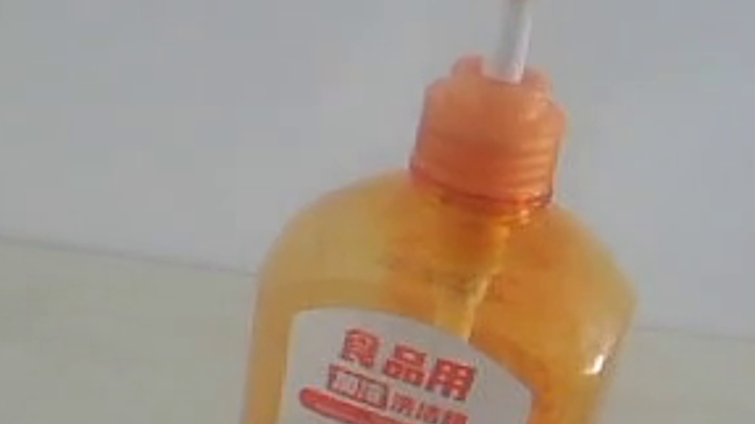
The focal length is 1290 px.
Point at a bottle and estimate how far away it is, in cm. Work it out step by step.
Position in the image: (443, 317)
Edges: (255, 308), (596, 408)
Size in pixels = √((596 − 255)² + (408 − 308)²) = 355 px
Real size ≈ 8.8 cm
Depth = focal length × real size ÷ size in pixels = 1290 × 8.8 ÷ 355 = 32.0 cm
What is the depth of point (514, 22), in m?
0.307
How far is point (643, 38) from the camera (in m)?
0.667
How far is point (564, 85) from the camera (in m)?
0.674
